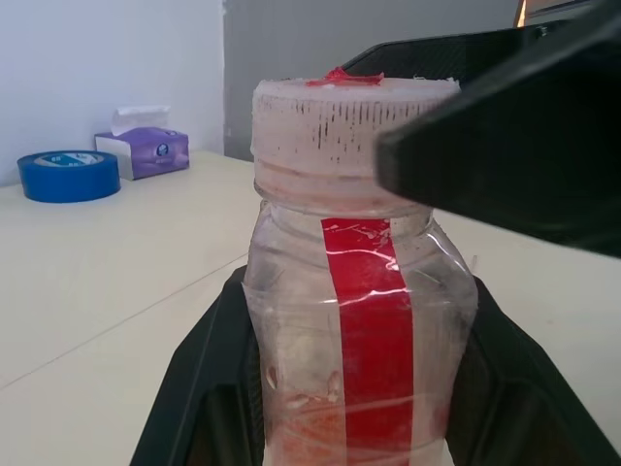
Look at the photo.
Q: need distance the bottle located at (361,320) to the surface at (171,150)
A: Around 64.5 cm.
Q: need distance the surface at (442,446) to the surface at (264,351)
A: Around 3.7 cm.
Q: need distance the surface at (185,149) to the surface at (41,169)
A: Around 23.2 cm.
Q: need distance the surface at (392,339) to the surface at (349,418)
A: Around 1.6 cm.
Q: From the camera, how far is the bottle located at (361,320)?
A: Around 5.8 cm.
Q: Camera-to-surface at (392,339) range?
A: Around 6.0 cm.
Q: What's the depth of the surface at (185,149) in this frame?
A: Around 66.4 cm.
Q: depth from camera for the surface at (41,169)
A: Around 47.9 cm.
